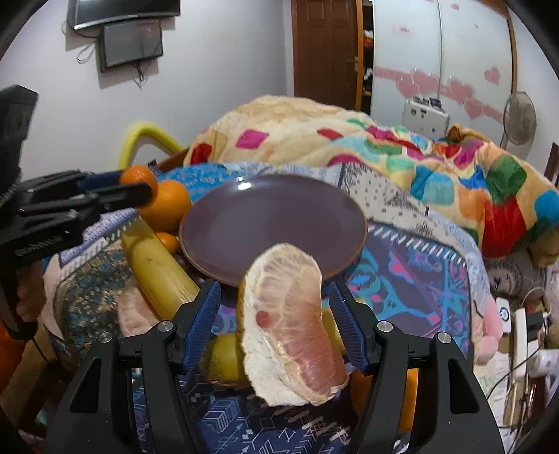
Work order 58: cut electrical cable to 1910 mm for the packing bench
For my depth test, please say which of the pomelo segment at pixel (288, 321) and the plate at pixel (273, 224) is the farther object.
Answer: the plate
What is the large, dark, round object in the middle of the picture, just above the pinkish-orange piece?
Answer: A plate
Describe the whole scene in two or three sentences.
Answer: A dark round plate sits on a patterned cloth, surrounded by orange, yellow and pinkish items that look like fruit. Black gripper parts reach in from the left and the bottom edge. Behind them are a colorful bunched-up fabric, pale walls and a wooden-framed door or panel.
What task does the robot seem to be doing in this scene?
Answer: It seems to be handling or sorting fruit-like items around a plate.
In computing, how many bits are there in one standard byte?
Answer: Eight
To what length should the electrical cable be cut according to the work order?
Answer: 1910 mm
